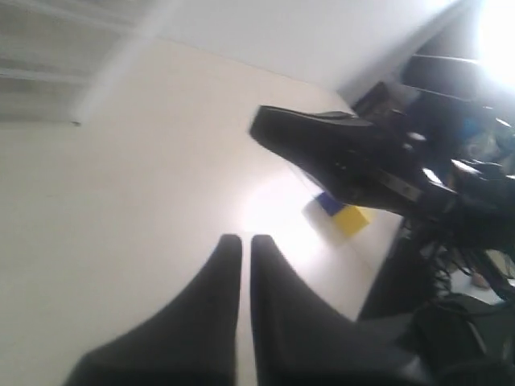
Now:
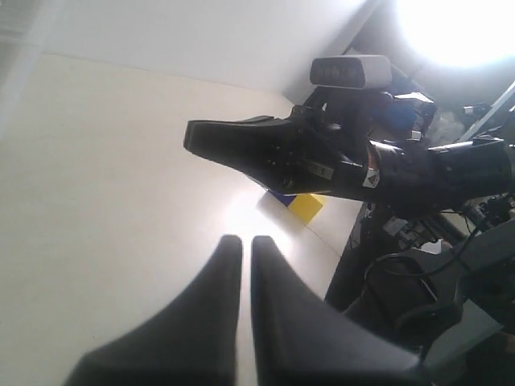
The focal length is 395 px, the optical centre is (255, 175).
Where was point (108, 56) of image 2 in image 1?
[179, 33]
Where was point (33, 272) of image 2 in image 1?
[100, 255]
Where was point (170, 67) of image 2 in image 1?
[235, 52]
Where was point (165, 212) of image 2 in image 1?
[219, 207]
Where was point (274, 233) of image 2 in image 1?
[315, 243]
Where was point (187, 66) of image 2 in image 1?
[251, 52]
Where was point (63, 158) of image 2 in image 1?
[133, 137]
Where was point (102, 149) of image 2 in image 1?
[167, 132]
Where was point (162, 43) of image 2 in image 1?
[232, 27]
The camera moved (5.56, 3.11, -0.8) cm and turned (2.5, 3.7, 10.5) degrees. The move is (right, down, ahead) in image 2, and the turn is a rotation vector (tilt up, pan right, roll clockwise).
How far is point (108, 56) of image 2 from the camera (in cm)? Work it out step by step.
Same point in image 1: (179, 33)
Lens distortion: small
Corrected for the turn = (179, 33) rotated by (-2.5, -3.7, -10.5) degrees = (130, 68)
Parallax in x = 130 - 108 = 22 px
Pixels from centre = 130 - 255 = -125 px
Depth = (focal length * move right - pixels from centre * move ahead) / parallax = (395 * 5.56 - (-125) * (-0.8)) / 22 = (2196.2 - 100) / 22 = 2096.2 / 22 = 95.3 cm
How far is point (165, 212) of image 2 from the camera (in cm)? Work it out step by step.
Same point in image 1: (219, 207)
Lens distortion: small
Corrected for the turn = (219, 207) rotated by (-2.5, -3.7, -10.5) degrees = (201, 233)
Parallax in x = 201 - 165 = 36 px
Pixels from centre = 201 - 255 = -54 px
Depth = (focal length * move right - pixels from centre * move ahead) / parallax = (395 * 5.56 - (-54) * (-0.8)) / 36 = (2196.2 - 43.2) / 36 = 2153 / 36 = 59.8 cm
